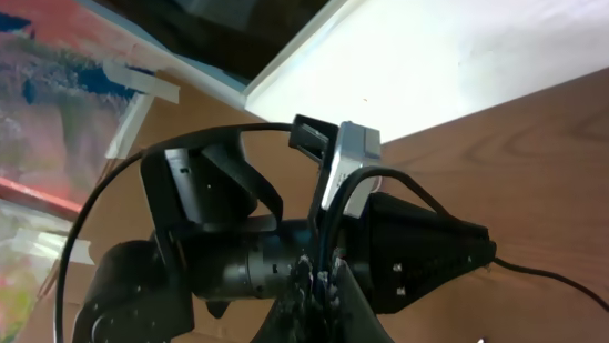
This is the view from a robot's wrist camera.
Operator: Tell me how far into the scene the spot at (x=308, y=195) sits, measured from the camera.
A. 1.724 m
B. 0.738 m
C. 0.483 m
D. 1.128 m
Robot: D
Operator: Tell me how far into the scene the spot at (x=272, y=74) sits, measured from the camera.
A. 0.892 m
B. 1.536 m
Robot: A
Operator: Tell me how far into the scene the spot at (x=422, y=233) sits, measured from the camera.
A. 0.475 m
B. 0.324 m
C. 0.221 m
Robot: C
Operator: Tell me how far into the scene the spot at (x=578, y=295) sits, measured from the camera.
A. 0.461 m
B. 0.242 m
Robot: A
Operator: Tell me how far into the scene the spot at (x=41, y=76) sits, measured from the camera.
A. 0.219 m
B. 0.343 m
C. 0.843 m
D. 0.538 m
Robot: C
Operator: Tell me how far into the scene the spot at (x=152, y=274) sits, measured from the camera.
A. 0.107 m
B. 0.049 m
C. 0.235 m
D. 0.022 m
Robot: C
